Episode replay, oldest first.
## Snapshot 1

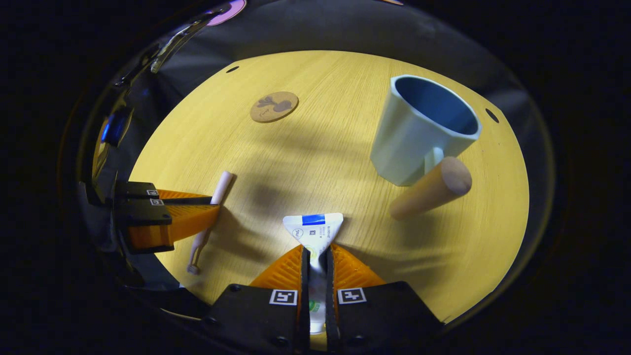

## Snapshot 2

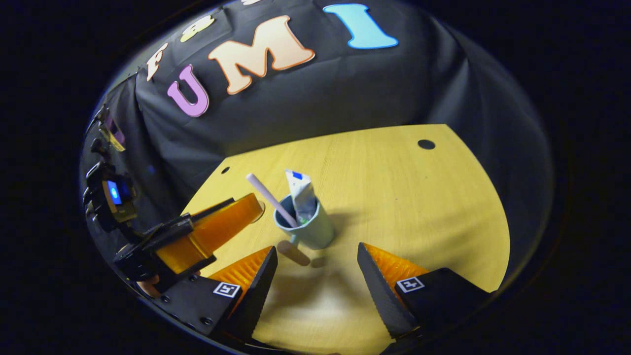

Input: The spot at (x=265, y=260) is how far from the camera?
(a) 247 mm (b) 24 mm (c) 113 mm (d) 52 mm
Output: c
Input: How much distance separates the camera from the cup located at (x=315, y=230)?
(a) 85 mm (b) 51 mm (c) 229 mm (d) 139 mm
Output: c
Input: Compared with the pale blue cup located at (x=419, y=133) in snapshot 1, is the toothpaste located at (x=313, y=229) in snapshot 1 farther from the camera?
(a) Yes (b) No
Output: a
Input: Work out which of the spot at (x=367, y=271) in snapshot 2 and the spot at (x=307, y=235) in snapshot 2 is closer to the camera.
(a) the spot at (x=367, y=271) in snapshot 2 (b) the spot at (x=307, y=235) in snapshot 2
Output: a
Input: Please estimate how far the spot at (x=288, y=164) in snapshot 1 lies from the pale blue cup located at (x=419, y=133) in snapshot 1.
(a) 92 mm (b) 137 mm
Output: b
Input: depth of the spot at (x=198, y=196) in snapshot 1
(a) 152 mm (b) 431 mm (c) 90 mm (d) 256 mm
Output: a
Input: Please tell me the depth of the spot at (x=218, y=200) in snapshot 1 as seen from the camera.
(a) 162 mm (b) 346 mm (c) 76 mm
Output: a
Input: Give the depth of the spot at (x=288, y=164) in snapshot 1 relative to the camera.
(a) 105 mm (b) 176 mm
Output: b
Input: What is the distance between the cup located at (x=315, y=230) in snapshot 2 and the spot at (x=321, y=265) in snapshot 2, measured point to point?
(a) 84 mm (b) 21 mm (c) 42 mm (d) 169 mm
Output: a
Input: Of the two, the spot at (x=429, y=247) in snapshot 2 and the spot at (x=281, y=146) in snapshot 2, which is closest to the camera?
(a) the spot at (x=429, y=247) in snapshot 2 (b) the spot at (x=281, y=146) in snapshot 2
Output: a
